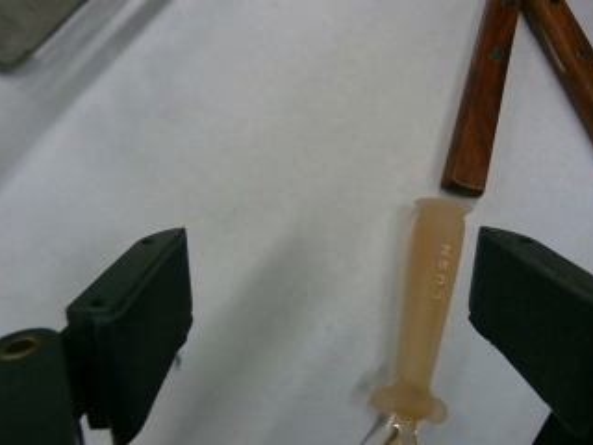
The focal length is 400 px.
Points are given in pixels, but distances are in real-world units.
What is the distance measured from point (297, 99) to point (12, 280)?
12.7cm

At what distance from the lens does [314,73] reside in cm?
16.8

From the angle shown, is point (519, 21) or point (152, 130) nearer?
point (152, 130)

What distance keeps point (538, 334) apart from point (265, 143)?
11.6cm

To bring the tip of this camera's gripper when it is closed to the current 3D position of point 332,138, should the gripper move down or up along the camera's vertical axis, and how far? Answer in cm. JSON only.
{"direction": "up", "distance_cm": 4.2}

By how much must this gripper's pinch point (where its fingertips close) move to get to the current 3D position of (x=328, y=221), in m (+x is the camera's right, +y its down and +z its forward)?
(0.002, -0.008, 0.044)

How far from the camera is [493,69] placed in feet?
0.542

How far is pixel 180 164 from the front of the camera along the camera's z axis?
0.157 meters

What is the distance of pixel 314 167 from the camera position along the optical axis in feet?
0.528

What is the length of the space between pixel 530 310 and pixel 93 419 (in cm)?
8.3

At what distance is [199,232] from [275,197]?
32 millimetres

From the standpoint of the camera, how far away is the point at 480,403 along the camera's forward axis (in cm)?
15.1

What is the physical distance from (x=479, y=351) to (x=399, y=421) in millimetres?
42

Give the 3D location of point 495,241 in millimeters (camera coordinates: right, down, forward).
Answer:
(44, 4, 89)

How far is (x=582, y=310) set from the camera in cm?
6.7

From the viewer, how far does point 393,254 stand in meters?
0.158

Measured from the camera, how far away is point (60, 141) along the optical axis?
6.07 inches

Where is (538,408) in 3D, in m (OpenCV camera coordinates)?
(0.093, 0.072, 0.152)

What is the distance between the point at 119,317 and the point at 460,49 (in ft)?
0.579

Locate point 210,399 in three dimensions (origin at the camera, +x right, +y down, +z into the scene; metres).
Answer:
(-0.031, 0.063, 0.143)

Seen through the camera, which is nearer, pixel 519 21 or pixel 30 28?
pixel 30 28

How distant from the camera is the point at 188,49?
0.543 feet

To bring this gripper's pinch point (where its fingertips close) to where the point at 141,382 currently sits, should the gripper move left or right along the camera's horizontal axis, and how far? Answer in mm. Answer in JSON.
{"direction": "left", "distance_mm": 39}

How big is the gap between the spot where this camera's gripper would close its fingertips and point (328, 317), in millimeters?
47
